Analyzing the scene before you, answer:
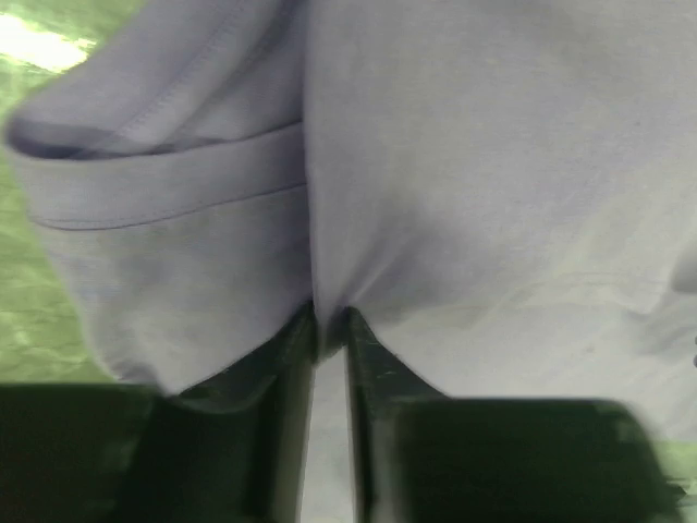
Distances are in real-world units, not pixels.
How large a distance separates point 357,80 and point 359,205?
0.039 meters

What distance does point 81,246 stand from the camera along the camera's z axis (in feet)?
0.393

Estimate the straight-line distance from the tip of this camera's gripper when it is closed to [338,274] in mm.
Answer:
15

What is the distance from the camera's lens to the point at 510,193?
0.151 meters

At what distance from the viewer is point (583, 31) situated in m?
0.121

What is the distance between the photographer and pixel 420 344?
198 mm

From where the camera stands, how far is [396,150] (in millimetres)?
131

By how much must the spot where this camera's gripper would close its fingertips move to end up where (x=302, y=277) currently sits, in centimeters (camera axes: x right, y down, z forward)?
(-1.0, -1.3, 0.4)

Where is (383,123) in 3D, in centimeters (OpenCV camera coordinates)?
(1.1, -4.1, 12.4)

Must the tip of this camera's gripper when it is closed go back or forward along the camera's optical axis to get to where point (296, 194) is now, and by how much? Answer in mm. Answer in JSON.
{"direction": "back", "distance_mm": 18}

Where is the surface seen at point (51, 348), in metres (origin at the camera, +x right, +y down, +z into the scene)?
(-0.101, 0.029, 0.145)

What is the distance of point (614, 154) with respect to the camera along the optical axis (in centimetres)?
15.2

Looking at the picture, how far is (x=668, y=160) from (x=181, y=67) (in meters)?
0.174

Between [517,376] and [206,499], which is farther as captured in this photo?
[517,376]

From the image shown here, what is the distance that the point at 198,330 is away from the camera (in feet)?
0.514

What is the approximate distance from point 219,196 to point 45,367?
9.3cm

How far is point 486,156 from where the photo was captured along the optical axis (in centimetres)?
13.9

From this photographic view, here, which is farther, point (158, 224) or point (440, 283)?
point (440, 283)

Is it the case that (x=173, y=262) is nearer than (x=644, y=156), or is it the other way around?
(x=173, y=262)

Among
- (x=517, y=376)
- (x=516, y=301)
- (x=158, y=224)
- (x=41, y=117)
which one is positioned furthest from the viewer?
(x=517, y=376)

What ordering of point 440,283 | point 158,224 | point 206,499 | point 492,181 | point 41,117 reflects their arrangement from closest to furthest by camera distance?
point 206,499 → point 41,117 → point 158,224 → point 492,181 → point 440,283

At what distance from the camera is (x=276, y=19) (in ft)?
0.323

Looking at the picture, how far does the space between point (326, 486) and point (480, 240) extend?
0.187 metres

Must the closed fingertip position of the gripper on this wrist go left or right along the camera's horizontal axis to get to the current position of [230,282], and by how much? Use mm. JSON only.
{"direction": "left", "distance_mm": 34}

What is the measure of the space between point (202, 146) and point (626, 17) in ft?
0.417

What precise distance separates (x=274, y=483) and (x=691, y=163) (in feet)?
0.627

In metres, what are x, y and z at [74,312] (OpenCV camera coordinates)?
(-0.089, 0.016, 0.138)
